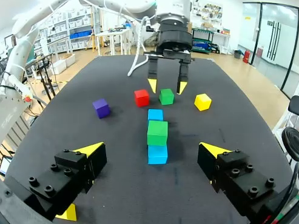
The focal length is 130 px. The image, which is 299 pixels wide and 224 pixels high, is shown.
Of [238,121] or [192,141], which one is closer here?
[192,141]

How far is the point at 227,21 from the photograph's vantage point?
9.899 feet

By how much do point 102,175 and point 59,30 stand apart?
5323 mm

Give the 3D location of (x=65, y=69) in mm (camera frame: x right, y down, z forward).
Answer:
(-2016, -949, 2436)

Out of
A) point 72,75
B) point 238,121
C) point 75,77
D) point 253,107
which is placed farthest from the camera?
point 72,75

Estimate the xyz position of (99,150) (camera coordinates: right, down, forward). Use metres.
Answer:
(-0.041, 0.032, 0.096)

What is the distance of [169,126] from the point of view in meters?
0.28

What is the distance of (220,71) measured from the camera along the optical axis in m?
0.52

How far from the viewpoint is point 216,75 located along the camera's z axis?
1.561 ft

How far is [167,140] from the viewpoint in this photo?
0.25m

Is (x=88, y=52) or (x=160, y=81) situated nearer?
(x=160, y=81)

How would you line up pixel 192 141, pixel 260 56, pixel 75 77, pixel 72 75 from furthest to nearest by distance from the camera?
pixel 260 56
pixel 72 75
pixel 75 77
pixel 192 141

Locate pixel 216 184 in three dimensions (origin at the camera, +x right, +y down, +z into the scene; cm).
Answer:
(4.3, 4.9, 6.6)

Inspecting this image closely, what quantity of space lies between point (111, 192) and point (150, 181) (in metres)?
0.07

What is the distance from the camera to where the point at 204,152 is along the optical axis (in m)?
0.09

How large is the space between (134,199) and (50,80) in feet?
5.12

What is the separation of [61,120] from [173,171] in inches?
11.42

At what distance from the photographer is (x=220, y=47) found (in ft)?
11.44

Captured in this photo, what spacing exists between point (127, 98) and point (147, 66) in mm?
232

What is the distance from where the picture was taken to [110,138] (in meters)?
0.25

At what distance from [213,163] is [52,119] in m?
0.37

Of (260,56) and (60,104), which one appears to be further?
(260,56)

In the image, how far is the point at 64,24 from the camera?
301.1cm
